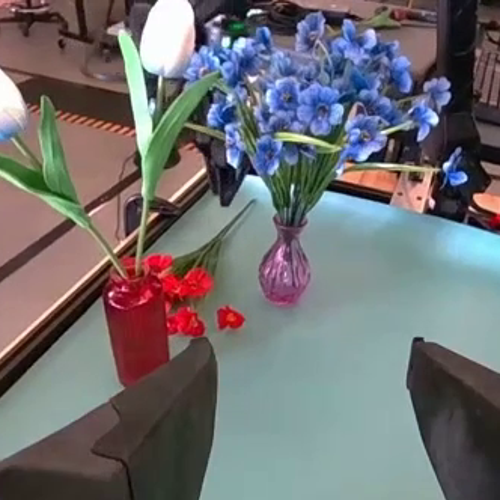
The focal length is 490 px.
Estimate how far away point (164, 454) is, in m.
0.070
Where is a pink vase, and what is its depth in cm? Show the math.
Pixel: (286, 264)
Edges: (261, 262), (307, 262)
Apparent size = 307 − 261 = 46 px
Actual size ≈ 5.3 cm
Depth = focal length × actual size / apparent size = 490 × 5.3 / 46 = 56.5 cm
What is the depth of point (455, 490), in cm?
8.5
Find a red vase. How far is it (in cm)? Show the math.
Pixel: (136, 326)
Edges: (109, 332), (165, 326)
Apparent size = √((165 − 109)² + (332 − 326)²) = 56 px
Actual size ≈ 4.8 cm
Depth = focal length × actual size / apparent size = 490 × 4.8 / 56 = 42.0 cm
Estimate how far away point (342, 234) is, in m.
0.701
